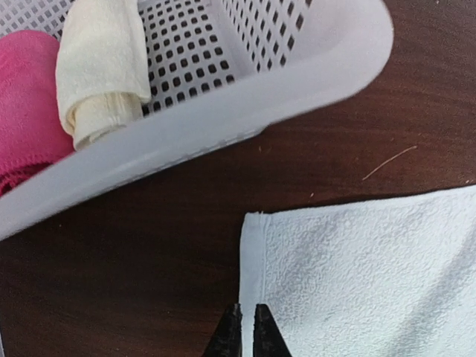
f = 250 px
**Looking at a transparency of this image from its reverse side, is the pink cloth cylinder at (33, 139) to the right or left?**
right

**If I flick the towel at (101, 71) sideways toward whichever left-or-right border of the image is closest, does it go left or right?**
left

